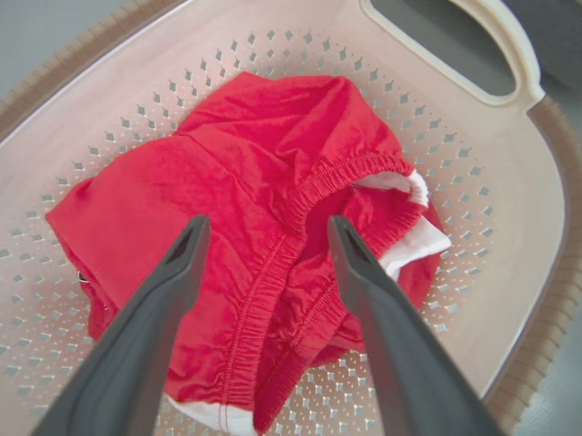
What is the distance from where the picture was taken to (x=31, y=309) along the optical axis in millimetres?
135

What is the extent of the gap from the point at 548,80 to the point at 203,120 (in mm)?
322

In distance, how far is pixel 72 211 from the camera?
13.7 cm

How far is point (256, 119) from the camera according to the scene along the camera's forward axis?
174 millimetres

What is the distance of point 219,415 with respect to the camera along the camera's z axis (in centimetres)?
12.9

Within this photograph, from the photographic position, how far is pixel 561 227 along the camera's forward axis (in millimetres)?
136

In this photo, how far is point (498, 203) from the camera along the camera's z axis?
6.72 inches

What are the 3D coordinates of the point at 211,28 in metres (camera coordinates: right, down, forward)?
(-0.042, -0.102, 0.149)

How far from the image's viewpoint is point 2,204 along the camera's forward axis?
0.115 meters

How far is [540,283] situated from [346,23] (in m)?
0.157

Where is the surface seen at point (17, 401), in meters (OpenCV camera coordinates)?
(-0.113, 0.077, 0.107)

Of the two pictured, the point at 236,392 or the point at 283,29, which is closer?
the point at 236,392

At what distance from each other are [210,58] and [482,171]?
16.9cm

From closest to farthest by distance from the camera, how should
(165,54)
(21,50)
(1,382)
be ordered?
(1,382) → (165,54) → (21,50)

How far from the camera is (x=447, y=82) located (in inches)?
6.46

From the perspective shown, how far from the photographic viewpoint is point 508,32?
0.131 meters

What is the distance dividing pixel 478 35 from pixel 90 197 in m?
0.382

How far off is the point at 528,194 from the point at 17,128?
23.7 cm

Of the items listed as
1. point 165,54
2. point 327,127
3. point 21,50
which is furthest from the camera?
point 21,50

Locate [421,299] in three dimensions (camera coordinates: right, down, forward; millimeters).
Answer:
(72, 46, 174)

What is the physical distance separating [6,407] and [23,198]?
8.9 cm

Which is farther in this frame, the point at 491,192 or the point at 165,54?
the point at 491,192

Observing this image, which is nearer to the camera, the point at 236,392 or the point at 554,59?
the point at 236,392
